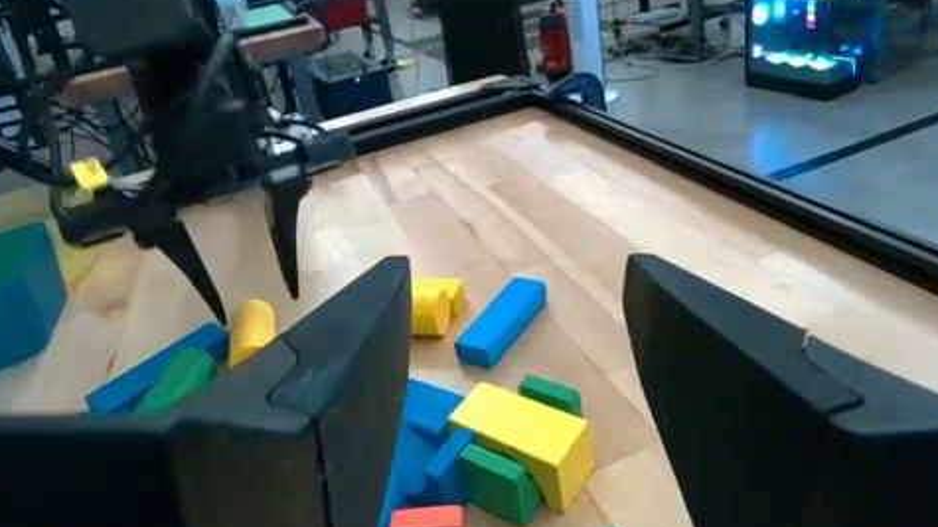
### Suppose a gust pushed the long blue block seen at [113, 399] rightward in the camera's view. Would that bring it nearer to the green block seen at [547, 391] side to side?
Yes

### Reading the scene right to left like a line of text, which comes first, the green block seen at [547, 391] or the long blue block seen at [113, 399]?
The green block

